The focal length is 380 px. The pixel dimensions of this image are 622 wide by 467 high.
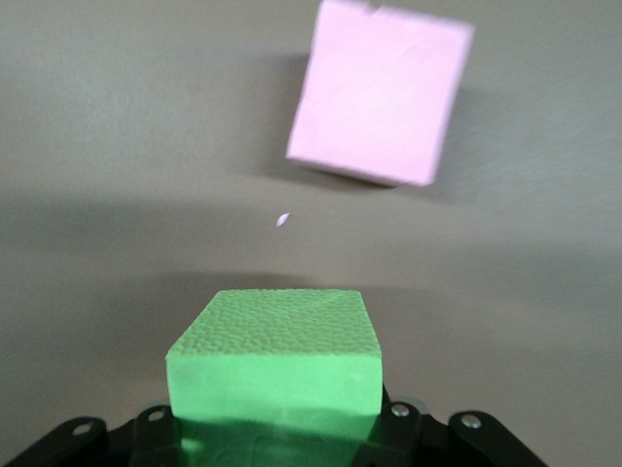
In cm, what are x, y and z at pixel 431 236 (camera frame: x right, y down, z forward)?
(6.7, 0.1, 21.3)

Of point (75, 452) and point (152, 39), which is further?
point (152, 39)

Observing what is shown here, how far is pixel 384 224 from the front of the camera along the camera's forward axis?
0.213m

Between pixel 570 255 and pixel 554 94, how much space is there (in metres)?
0.090

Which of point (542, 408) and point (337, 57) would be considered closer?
point (337, 57)

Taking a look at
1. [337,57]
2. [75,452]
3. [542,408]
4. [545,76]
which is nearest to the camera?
[75,452]

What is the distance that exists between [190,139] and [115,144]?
4.4 centimetres

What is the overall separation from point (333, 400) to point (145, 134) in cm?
17.9

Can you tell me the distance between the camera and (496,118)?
8.04 inches

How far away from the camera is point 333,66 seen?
0.148 metres

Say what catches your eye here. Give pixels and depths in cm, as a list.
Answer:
- green block (274, 365): 10.2 cm
- pink block (380, 93): 14.9 cm

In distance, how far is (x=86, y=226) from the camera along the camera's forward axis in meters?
0.220

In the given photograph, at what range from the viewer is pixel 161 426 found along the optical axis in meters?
0.105

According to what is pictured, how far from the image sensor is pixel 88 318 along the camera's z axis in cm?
22.8

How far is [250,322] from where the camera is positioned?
0.125 metres

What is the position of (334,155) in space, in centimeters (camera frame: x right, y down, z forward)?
(0.9, -3.2, 15.2)

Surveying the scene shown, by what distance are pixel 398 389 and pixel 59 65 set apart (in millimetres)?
270

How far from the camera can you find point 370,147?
151mm
